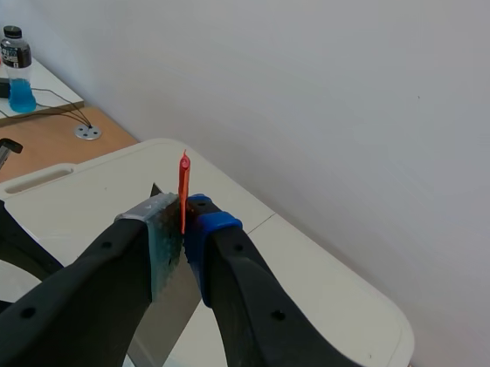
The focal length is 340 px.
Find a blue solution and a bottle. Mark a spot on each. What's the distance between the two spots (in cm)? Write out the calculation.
Blue solution: pixel (21, 97), depth ≈ 95.3 cm
Bottle: pixel (15, 49), depth ≈ 84.3 cm
Gap across the image ≈ 9.9 cm
Depth gap = 95.3 - 84.3 = 11.0 cm
Distance = √(gap across the image² + depth gap²) = √(9.9² + 11.0²) = 14.8 cm
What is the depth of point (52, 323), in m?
0.062
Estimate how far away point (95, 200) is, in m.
0.514
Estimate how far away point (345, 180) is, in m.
0.636
